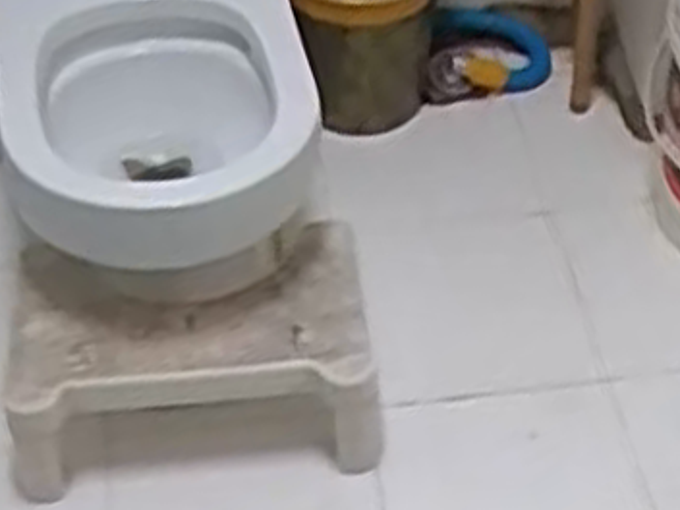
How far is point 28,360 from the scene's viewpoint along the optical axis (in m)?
1.57

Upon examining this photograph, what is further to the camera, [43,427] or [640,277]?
[640,277]

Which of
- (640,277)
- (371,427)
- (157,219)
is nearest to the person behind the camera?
(157,219)

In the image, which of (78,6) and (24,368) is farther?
(78,6)

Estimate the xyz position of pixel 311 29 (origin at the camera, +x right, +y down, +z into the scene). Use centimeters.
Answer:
(-4.2, -33.9, 211.7)

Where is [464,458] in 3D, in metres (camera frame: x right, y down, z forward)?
(0.154, 0.250, 1.741)

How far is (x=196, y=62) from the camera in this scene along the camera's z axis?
175.9 cm

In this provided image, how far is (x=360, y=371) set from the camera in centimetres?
161.1

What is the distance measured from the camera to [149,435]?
1.64 metres

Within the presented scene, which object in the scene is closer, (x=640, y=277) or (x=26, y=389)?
(x=26, y=389)

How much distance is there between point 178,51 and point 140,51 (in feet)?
0.15

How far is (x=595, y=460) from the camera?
1722 mm

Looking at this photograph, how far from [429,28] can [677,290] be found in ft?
1.95

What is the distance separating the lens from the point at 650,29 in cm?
208.3

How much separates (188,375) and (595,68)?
3.112 ft

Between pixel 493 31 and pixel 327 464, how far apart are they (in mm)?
896

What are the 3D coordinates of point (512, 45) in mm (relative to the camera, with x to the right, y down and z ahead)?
(278, -337, 2246)

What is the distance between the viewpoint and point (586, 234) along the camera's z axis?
79.09 inches

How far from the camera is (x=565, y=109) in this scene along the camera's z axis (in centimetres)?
220.9

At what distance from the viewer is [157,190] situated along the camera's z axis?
4.872 feet

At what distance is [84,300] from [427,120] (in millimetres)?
736

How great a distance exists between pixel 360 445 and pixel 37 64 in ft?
1.99

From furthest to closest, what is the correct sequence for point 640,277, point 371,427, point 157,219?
point 640,277, point 371,427, point 157,219
